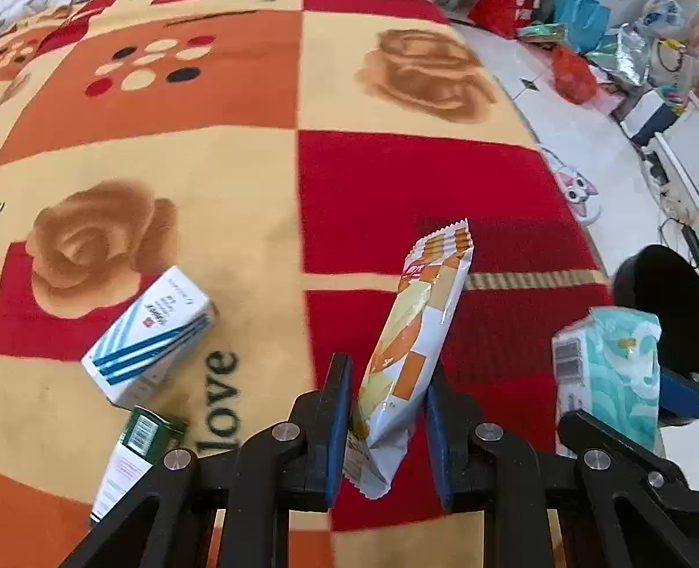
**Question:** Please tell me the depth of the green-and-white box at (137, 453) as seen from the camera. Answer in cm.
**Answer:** 12.9cm

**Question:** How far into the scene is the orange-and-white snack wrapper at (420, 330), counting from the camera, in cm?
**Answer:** 10.3cm

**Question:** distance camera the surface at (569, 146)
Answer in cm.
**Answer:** 113.4cm

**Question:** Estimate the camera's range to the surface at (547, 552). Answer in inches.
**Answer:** 1.6in

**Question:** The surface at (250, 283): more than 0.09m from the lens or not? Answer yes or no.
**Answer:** Yes

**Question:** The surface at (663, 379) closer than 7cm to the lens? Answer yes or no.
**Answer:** No

